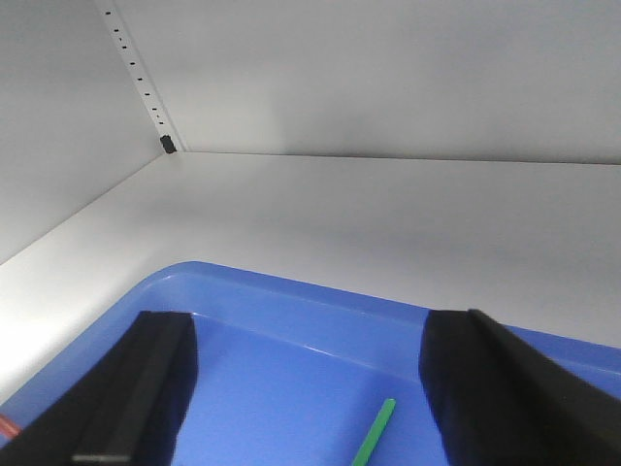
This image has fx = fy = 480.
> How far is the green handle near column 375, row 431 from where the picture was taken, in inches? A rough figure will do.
Approx. 9 in
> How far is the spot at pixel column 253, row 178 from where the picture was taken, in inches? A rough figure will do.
Approx. 20 in
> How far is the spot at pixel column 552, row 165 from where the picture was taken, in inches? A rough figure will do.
Approx. 15 in
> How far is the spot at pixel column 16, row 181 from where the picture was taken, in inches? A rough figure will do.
Approx. 20 in
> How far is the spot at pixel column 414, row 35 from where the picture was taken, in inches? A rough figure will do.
Approx. 15 in
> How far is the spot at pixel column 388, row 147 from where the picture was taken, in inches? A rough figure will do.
Approx. 18 in
